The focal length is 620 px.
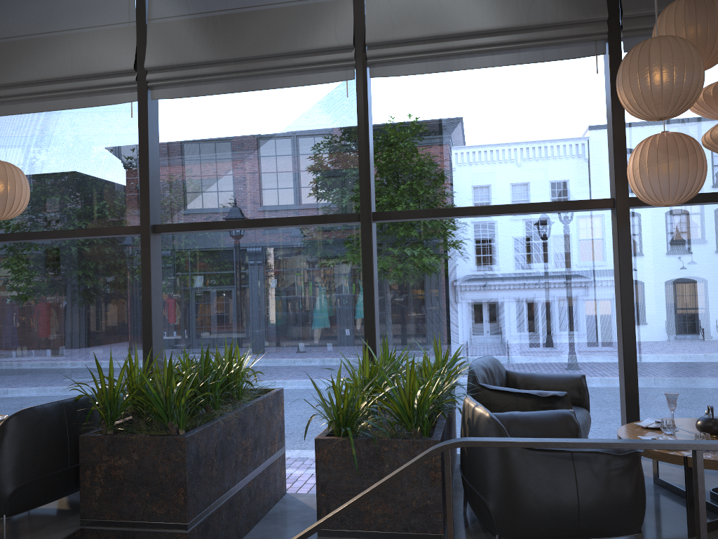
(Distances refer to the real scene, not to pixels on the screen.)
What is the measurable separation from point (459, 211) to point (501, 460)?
2.65 meters

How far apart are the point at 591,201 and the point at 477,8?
6.09 feet

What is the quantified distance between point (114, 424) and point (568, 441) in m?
3.10

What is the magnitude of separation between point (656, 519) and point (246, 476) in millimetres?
2692

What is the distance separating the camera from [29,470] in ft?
11.8

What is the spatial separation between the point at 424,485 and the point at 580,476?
84 cm

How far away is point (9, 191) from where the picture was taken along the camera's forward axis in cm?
483

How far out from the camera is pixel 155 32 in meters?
5.76

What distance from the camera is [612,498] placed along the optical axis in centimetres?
290

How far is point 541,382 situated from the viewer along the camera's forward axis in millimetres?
4836

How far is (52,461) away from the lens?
12.2 feet

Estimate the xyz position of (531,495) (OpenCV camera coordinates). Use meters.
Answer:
(0.81, 1.05, 2.91)

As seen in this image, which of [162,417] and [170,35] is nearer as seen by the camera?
[162,417]

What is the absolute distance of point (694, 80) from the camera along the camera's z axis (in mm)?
3441

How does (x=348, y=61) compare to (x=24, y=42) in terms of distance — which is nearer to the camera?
(x=348, y=61)

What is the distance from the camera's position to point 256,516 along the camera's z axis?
4.68 meters

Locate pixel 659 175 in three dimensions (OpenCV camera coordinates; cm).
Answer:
(187, -59, 386)

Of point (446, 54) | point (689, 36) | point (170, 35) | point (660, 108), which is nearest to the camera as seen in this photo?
point (660, 108)

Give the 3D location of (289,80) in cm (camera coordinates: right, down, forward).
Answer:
(-62, -168, 553)

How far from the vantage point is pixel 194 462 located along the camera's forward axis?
3.72 meters

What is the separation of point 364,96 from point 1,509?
13.0 ft

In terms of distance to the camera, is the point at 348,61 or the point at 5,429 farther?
the point at 348,61

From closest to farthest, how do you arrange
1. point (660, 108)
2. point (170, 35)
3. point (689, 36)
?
point (660, 108) → point (689, 36) → point (170, 35)
